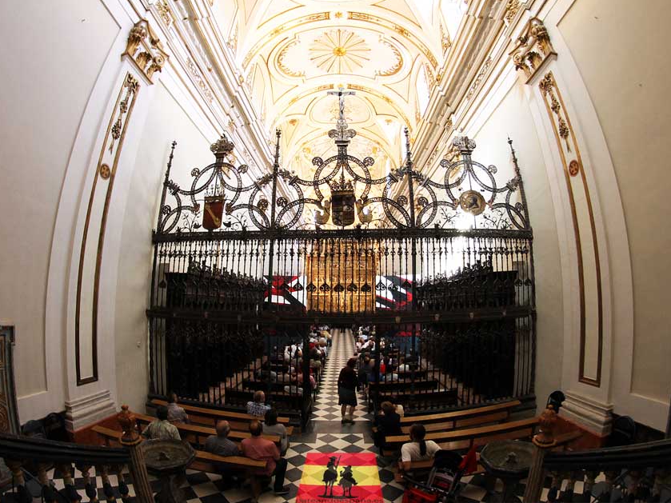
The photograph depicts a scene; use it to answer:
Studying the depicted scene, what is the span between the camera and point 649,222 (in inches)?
161

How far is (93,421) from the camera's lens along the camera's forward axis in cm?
463

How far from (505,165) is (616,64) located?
2.94 meters

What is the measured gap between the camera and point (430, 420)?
5.45 metres

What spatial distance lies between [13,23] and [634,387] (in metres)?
7.64

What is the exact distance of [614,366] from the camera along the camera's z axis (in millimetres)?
4532

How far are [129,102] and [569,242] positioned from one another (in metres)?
6.69

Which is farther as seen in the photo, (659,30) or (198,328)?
(198,328)

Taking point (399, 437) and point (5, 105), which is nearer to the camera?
point (5, 105)

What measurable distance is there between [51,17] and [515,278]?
24.1 feet

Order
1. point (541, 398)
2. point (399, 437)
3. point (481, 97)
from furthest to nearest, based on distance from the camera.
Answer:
point (481, 97) → point (541, 398) → point (399, 437)

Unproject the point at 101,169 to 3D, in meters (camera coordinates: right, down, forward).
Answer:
(-3.23, -1.13, 5.10)

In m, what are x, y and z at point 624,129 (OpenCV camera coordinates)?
(3.24, -1.37, 4.35)

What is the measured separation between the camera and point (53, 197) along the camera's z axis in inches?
173

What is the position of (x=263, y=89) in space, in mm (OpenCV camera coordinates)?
(-2893, -6483, 14948)

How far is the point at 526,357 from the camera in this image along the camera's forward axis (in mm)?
6299

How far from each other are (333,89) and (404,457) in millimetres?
15829

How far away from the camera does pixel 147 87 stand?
6105 millimetres

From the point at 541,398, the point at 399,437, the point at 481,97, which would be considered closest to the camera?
the point at 399,437

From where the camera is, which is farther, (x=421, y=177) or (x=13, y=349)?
(x=421, y=177)

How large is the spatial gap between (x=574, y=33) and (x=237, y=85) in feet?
25.8

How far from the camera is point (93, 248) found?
4980 millimetres

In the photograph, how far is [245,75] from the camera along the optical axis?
12.1 meters
